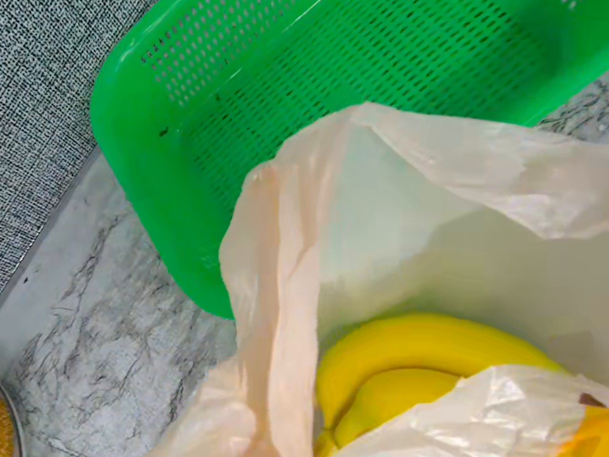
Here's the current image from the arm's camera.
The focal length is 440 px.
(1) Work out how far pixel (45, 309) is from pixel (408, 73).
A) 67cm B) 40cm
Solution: B
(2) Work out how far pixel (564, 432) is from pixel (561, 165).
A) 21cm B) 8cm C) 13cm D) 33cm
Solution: B
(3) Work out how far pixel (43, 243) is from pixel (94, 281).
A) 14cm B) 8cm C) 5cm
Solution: B
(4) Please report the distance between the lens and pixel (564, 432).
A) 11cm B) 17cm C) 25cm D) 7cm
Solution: B
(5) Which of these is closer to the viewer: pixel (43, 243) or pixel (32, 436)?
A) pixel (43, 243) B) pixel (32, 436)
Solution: B
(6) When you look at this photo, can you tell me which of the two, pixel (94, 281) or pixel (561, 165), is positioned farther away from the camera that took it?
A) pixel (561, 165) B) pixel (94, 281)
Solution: B
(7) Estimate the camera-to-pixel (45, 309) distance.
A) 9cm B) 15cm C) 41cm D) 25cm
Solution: C
